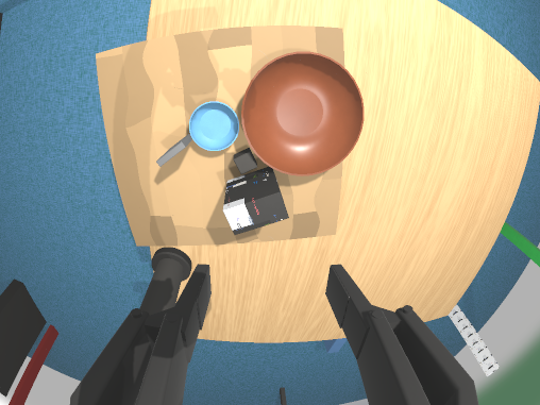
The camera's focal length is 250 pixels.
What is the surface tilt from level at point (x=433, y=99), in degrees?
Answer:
approx. 0 degrees
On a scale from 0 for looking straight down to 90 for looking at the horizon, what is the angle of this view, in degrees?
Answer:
approx. 28 degrees
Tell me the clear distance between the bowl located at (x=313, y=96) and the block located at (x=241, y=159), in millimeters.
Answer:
approx. 13 mm
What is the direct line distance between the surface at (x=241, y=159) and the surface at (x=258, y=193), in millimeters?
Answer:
approx. 75 mm
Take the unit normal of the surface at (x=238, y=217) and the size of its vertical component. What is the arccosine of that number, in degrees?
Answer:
approx. 0 degrees
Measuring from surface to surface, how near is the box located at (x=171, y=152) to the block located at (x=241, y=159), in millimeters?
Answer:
approx. 73 mm
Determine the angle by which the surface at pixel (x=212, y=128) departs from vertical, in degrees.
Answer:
approx. 90 degrees
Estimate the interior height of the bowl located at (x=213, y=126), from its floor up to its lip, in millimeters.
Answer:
approx. 18 mm
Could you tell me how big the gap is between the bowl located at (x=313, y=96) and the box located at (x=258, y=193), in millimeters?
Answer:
approx. 8 mm
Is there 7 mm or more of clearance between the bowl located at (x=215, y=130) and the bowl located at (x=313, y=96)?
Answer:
yes
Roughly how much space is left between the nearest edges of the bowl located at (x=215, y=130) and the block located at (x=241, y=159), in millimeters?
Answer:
approx. 21 mm
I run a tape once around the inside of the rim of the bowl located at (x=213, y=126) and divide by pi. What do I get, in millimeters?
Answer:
approx. 76 mm
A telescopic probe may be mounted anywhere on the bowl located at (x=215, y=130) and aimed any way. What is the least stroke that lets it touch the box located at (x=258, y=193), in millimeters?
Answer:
approx. 61 mm
